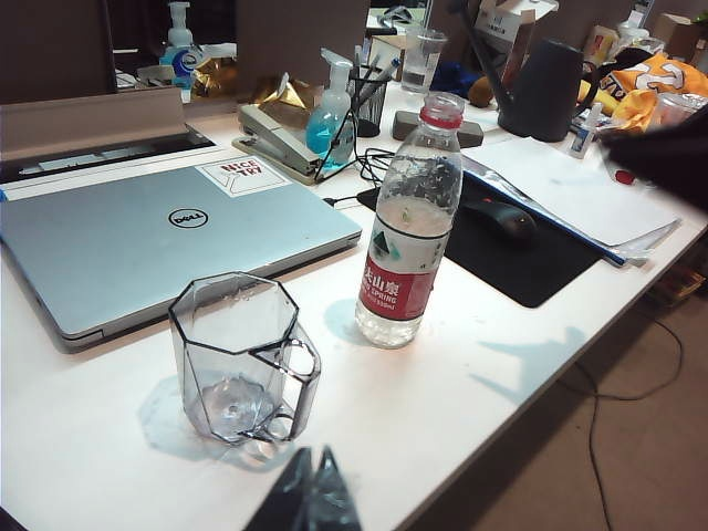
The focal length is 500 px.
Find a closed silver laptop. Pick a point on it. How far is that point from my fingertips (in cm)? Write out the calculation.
Where the fingertips would meet: at (314, 468), depth ≈ 9.5 cm
Closed silver laptop: at (155, 238), depth ≈ 50.8 cm
Forward = object depth - fingertip depth = 50.8 - 9.5 = 41.3 cm
Right of the fingertips ≈ -20.1 cm
Down from the fingertips ≈ -6.7 cm
Straight-line distance = √(forward² + right² + down²) = √(41.3² + (-20.1)² + (-6.7)²) = 46.4 cm
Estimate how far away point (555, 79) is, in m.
0.942
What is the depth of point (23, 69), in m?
0.641
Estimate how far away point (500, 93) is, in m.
1.010
